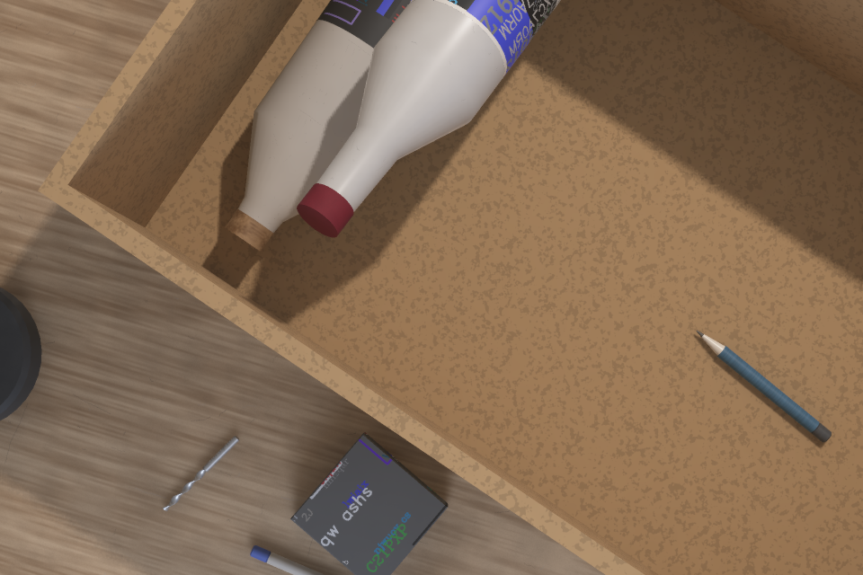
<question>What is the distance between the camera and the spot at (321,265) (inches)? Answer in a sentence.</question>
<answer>The distance from the camera to the spot at (321,265) is 39.7in.</answer>
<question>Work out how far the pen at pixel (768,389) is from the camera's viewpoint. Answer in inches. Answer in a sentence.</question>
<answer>Seen from the camera, the pen at pixel (768,389) lies at a depth of 39.1in.</answer>
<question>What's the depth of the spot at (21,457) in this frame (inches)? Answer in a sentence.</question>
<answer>In this image, the depth of the spot at (21,457) is roughly 39.4in.</answer>
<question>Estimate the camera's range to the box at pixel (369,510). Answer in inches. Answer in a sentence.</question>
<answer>Seen from the camera, the box at pixel (369,510) lies at a depth of 38.2in.</answer>
